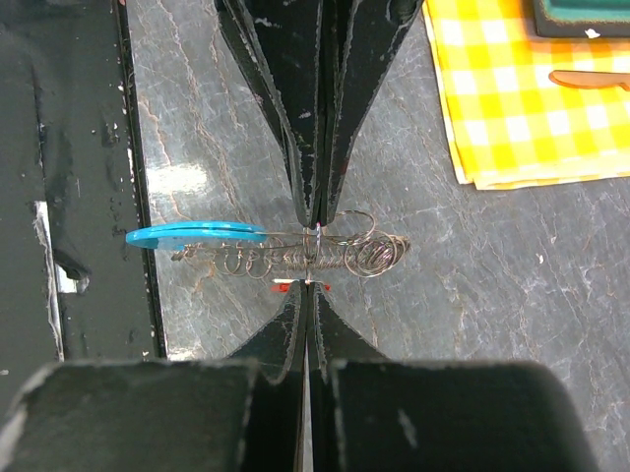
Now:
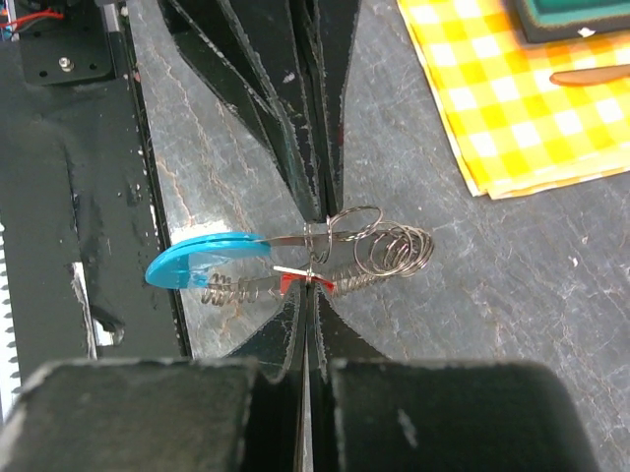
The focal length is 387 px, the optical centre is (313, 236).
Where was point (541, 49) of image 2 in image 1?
[547, 44]
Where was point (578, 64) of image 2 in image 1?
[577, 65]
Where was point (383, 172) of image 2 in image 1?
[375, 147]
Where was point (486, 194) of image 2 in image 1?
[472, 183]
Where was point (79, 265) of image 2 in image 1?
[43, 204]
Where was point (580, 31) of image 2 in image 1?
[586, 32]
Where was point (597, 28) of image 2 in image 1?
[602, 31]
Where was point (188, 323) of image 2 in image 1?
[159, 278]
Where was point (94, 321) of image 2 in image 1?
[56, 266]
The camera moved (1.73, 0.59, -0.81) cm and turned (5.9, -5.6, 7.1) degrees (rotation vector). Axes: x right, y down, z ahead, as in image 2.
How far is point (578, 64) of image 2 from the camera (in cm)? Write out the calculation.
In image 1: (577, 65)
Lens distortion: small
Without the rotation = (577, 65) rotated by (-5.9, 5.6, -7.1) degrees = (601, 67)
Parallax in x = 601 - 578 = 23 px
Pixels from centre = 601 - 313 = 288 px
Depth = (focal length × move right - pixels from centre × move ahead) / parallax = (387 × 1.73 - 288 × (-0.81)) / 23 = (669.51 - (-233.28)) / 23 = 902.79 / 23 = 39.3 cm
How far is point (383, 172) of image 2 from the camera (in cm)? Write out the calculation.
In image 1: (375, 147)
Lens distortion: small
Without the rotation = (375, 147) rotated by (-5.9, 5.6, -7.1) degrees = (404, 178)
Parallax in x = 404 - 383 = 21 px
Pixels from centre = 404 - 313 = 91 px
Depth = (focal length × move right - pixels from centre × move ahead) / parallax = (387 × 1.73 - 91 × (-0.81)) / 21 = (669.51 - (-73.71)) / 21 = 743.22 / 21 = 35.4 cm
